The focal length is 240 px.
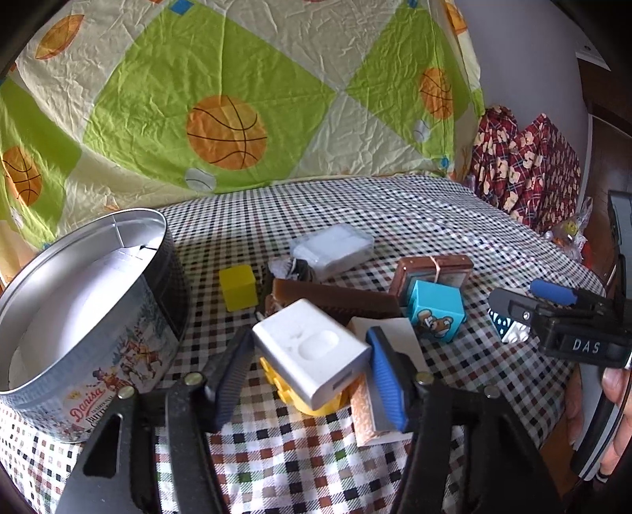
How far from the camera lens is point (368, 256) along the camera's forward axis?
0.25 metres

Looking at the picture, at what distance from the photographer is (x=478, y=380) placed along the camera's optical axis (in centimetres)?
12.7

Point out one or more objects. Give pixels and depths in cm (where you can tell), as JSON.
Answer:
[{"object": "round metal tin", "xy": [115, 216], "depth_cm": 23.6}, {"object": "yellow cube", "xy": [238, 287], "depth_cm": 18.5}, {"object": "flat white card box", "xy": [391, 336]}, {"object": "brown bar", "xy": [336, 303], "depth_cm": 15.1}, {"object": "yellow brick", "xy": [312, 405], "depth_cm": 8.9}]

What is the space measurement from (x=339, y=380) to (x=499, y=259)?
306 millimetres

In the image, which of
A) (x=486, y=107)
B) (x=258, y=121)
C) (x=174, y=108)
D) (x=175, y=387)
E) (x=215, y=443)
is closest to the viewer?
(x=175, y=387)

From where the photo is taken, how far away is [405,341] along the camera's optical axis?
0.13 metres

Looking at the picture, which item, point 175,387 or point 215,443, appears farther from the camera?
point 215,443

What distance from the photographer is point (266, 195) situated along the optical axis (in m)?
0.45

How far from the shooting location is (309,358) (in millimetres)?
98

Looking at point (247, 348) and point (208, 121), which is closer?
point (247, 348)

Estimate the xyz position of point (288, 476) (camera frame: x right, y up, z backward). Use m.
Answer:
(-0.010, -0.102, -0.087)

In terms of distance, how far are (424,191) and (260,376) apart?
505 mm

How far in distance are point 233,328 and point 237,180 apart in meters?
0.38

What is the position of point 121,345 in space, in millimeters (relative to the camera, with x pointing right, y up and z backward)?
(-106, -43, -102)

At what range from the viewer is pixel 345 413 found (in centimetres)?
12.2

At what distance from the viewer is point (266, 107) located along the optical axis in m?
0.38

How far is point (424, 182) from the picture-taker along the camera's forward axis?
0.51 meters

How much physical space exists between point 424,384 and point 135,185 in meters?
0.54
